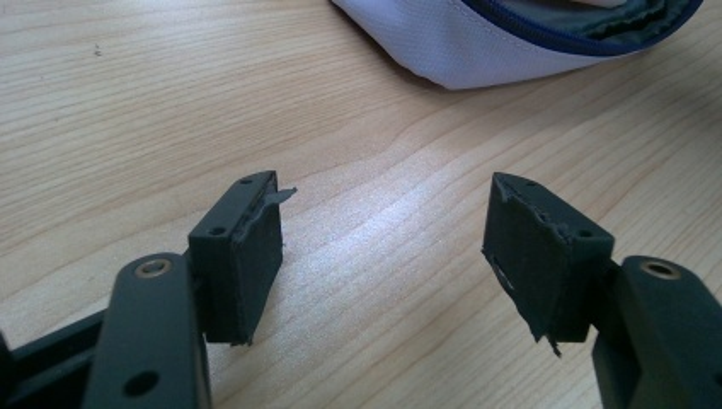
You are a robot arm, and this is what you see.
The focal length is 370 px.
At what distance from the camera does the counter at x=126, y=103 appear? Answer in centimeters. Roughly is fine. 13 cm
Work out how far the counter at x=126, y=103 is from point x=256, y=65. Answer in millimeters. 50 mm
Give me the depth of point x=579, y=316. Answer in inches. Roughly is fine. 3 in
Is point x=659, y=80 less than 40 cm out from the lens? yep
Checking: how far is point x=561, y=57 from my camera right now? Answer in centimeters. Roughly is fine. 15 cm
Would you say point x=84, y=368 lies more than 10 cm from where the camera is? nope
